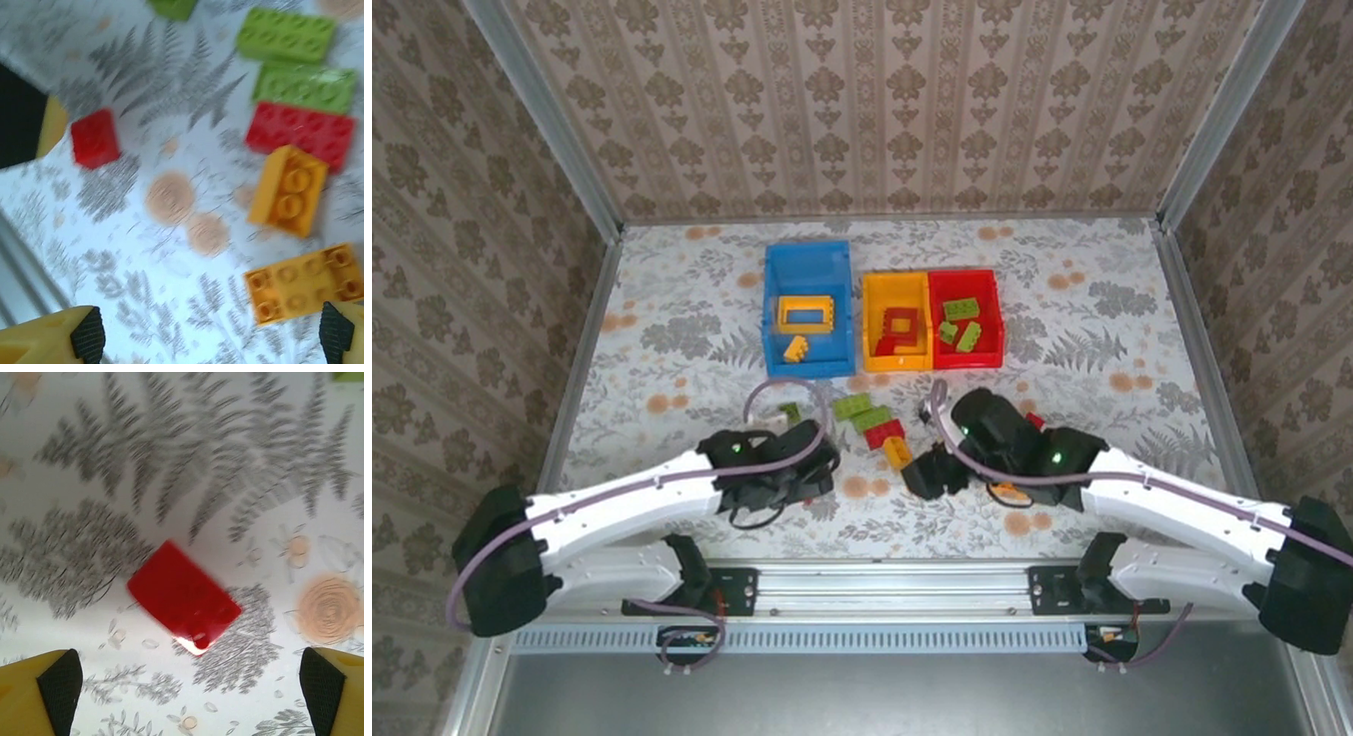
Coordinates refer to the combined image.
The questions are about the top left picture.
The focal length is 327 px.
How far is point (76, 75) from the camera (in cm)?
30.4
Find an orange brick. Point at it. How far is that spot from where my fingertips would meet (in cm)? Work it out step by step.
Where the fingertips would meet: at (211, 319), depth ≈ 9.3 cm
Orange brick: at (305, 283), depth ≈ 18.1 cm
Forward = object depth − fingertip depth = 18.1 − 9.3 = 8.8 cm
Right of the fingertips ≈ 5.3 cm
Down from the fingertips ≈ 1.4 cm
Distance = √(forward² + right² + down²) = √(8.8² + 5.3² + 1.4²) = 10.4 cm
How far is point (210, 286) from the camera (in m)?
0.22
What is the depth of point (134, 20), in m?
0.30
